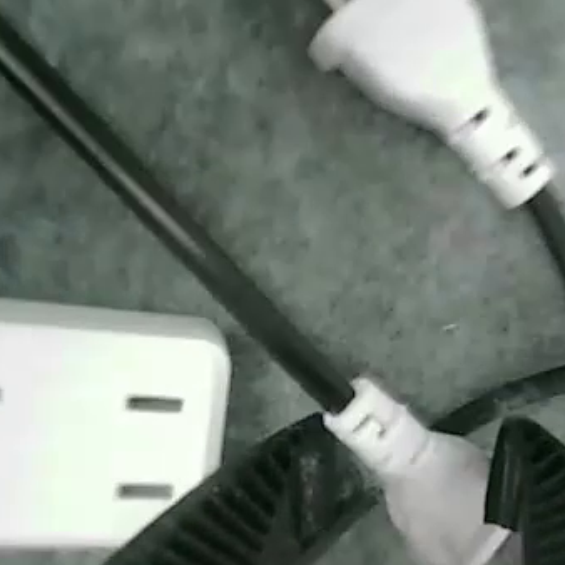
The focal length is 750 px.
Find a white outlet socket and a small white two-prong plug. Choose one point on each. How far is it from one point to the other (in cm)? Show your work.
White outlet socket: pixel (20, 420), depth ~ 11.0 cm
Small white two-prong plug: pixel (423, 493), depth ~ 12.3 cm
Offset across the image ~ 6.1 cm
Depth offset = 12.3 - 11.0 = 1.3 cm
Straight-line distance = sqrt(offset across the image**2 + depth offset**2) = sqrt(6.1**2 + 1.3**2) = 6.2 cm
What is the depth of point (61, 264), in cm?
11.0
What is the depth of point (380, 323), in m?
0.125
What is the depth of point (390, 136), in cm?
12.0
